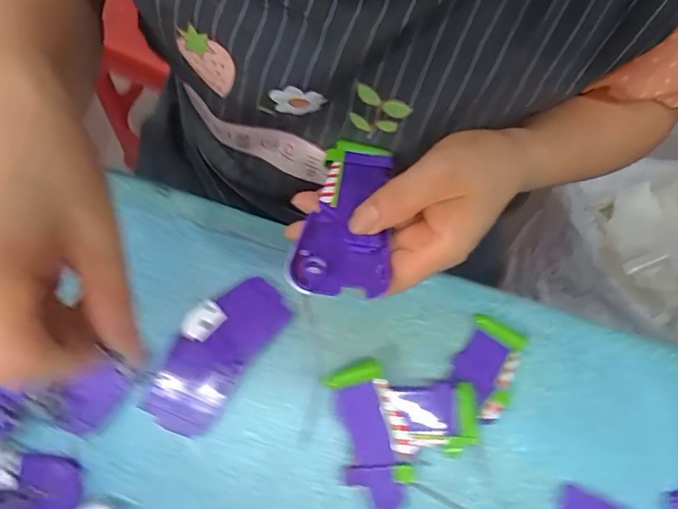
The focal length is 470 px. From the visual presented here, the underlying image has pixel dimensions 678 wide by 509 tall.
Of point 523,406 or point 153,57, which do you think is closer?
point 523,406

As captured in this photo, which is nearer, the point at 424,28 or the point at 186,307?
the point at 424,28

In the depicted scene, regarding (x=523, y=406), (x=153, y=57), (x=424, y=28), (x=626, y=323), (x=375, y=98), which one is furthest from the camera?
(x=153, y=57)

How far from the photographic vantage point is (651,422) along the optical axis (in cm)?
31.5

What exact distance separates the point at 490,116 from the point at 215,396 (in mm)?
249

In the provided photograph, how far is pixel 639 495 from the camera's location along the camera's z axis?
29.9 cm

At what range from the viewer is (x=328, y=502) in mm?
293

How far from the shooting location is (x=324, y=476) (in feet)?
0.974

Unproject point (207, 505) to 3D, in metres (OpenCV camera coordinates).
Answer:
(-0.082, 0.155, 0.289)

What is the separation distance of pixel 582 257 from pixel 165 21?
0.632m

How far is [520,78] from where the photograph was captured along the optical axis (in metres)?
0.268

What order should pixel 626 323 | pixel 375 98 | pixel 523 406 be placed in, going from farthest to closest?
1. pixel 626 323
2. pixel 523 406
3. pixel 375 98

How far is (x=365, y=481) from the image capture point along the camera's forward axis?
0.292m

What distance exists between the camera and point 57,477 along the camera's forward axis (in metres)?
0.277

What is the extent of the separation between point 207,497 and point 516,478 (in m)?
0.196

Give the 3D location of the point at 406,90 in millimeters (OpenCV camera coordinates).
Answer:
(40, -96, 275)

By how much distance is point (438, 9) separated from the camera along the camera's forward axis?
0.243 metres

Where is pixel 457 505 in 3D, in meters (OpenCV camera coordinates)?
(0.074, 0.157, 0.293)

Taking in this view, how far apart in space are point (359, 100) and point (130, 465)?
0.267 m

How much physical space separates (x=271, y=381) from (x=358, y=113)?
18.5 centimetres

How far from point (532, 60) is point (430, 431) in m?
0.228

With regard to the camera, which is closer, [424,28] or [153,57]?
[424,28]

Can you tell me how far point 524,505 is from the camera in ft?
0.974
